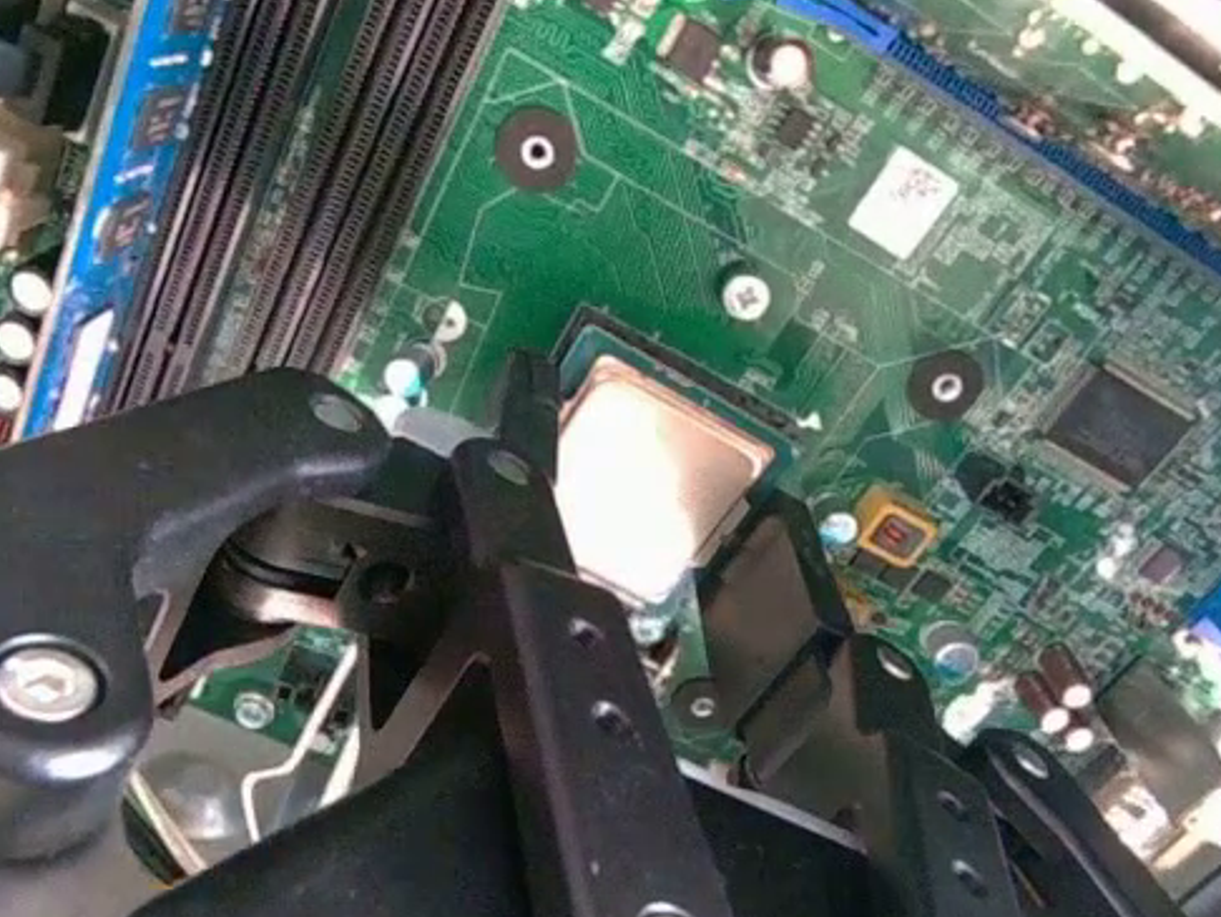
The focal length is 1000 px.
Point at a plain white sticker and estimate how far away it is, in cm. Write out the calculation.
Position in the image: (913, 194)
Edge pixels: (872, 183), (935, 225)
Size in pixels = sqrt((935 - 872)^2 + (225 - 183)^2) = 76 px
Physical size ≈ 1.2 cm
Depth = focal length * physical size / size in pixels = 1000 * 1.2 / 76 = 15.8 cm
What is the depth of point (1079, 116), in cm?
10.6
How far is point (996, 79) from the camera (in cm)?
11.5
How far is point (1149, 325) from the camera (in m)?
0.156
